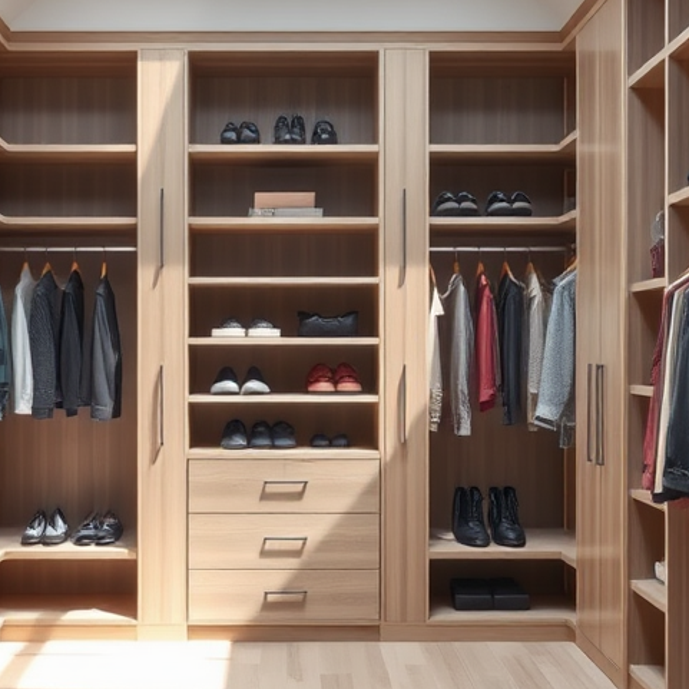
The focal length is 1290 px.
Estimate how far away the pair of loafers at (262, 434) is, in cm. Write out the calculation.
Edge pixels: (221, 434), (295, 433)
Physical size ≈ 30.5 cm
Apparent size = √((295 − 221)² + (434 − 433)²) = 74 px
Distance from the camera = focal length × physical size ÷ apparent size = 1290 × 30.5 ÷ 74 = 531.7 cm
